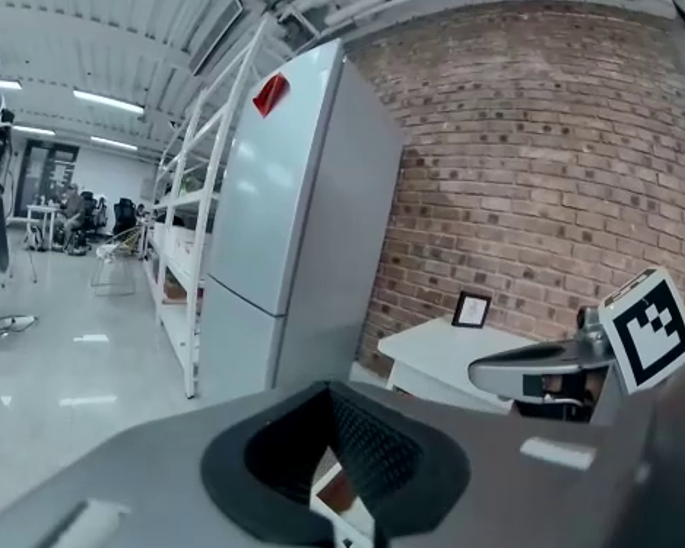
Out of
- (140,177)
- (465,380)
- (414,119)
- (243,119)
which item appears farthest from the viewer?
(140,177)

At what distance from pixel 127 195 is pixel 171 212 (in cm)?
380.8

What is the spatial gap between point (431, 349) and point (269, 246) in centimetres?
46.7

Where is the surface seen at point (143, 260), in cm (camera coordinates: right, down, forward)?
(-318.4, -22.4, 276.8)

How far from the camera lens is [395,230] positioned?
101.8cm

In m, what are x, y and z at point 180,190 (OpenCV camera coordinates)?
(-1.385, -0.729, 1.554)

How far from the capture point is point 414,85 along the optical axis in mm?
965

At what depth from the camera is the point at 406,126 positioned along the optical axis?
99.3 cm

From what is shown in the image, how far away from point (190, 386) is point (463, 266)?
138.6cm

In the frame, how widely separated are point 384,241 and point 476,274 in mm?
436

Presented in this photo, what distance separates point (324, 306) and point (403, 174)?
742mm

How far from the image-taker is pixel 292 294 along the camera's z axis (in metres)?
0.594

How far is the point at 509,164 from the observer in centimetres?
72.5

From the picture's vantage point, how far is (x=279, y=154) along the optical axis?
0.574 meters

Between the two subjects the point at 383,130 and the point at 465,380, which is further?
the point at 383,130

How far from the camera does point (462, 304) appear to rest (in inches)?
25.05

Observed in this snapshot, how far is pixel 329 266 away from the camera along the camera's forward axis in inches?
27.51

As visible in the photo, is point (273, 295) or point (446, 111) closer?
point (273, 295)

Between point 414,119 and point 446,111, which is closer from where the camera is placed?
point 446,111

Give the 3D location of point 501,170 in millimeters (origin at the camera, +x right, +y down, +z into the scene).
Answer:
(646, -417, 745)

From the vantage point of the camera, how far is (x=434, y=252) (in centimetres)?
90.8

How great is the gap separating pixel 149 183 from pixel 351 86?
5.285 meters

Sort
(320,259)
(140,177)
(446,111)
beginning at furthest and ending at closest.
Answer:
1. (140,177)
2. (446,111)
3. (320,259)
